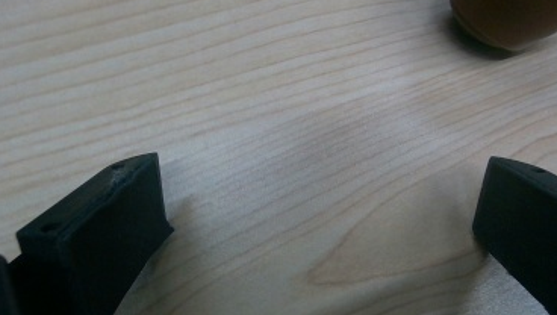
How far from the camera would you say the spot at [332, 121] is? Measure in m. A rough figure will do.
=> 0.11 m
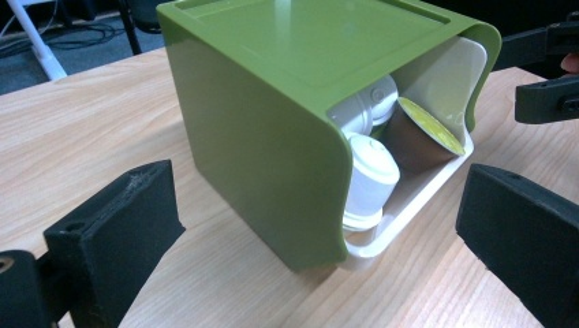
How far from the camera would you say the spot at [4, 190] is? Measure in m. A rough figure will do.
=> 0.22 m
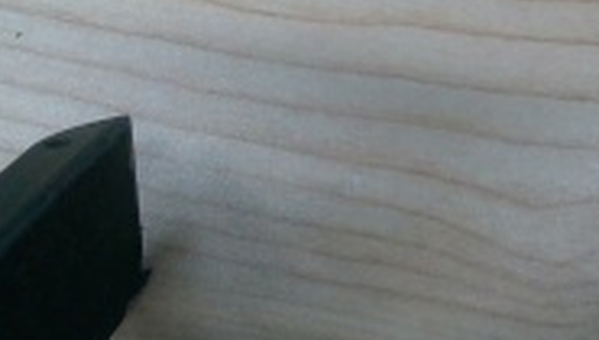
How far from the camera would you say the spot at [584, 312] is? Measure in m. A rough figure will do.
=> 0.10 m
